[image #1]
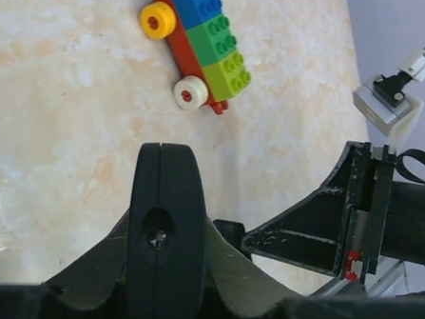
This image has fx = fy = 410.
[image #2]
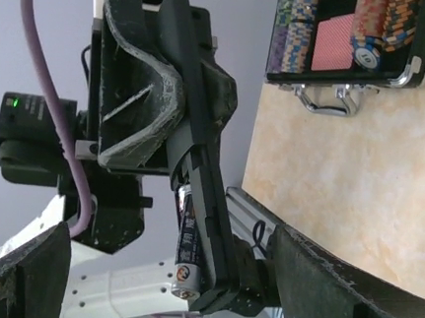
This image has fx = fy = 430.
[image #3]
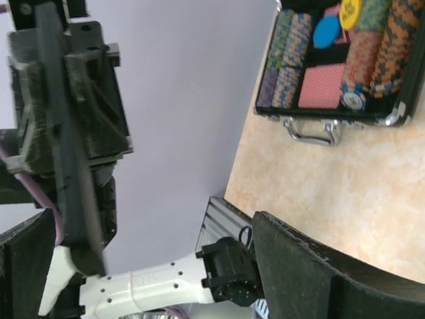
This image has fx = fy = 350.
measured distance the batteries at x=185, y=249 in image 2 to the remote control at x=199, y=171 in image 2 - 0.03 m.
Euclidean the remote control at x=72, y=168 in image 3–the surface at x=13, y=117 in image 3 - 0.61 m.
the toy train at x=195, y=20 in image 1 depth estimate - 0.32 m.
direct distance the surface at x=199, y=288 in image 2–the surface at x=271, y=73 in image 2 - 0.55 m.
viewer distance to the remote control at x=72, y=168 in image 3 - 0.12 m.
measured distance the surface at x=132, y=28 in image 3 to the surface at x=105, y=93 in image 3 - 0.54 m.
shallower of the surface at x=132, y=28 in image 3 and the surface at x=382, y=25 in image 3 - The surface at x=382, y=25 in image 3.
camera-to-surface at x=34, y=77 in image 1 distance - 0.25 m.
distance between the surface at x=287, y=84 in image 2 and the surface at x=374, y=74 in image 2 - 0.17 m.
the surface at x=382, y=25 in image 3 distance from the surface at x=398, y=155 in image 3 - 0.17 m.
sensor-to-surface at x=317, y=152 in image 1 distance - 0.56 m.
